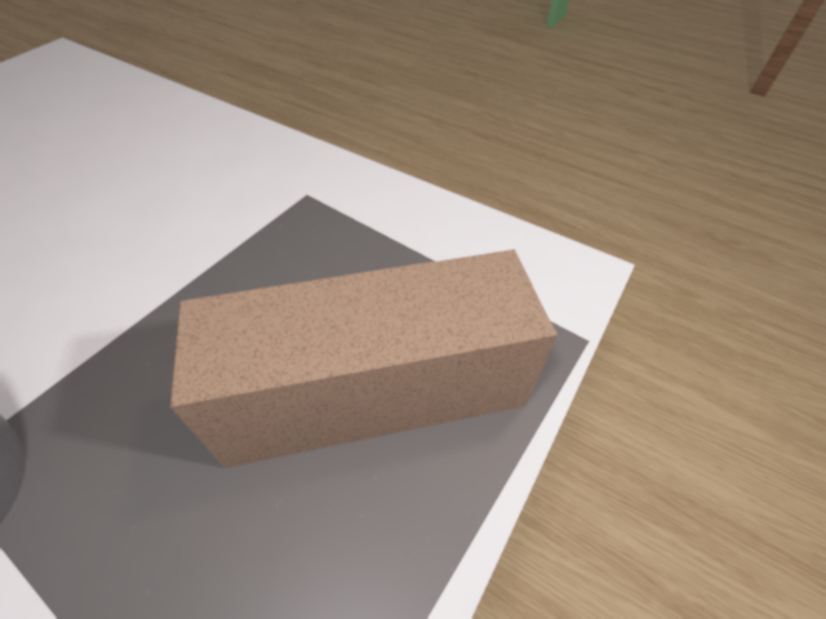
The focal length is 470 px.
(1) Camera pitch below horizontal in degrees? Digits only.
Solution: 53
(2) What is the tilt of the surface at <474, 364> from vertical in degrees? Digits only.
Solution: 0
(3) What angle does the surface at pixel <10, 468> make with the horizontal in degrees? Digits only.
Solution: 80
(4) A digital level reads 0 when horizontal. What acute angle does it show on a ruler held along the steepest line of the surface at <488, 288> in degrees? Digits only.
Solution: 0
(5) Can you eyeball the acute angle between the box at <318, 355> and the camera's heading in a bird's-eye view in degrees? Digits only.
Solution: 77
